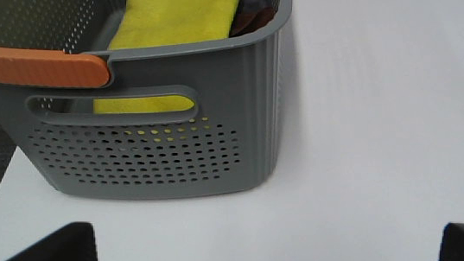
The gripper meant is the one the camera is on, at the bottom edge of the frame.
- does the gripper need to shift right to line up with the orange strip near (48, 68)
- Nope.
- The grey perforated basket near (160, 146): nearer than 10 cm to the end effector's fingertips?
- Nope.
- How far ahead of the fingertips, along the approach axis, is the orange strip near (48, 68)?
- About 15.9 cm.
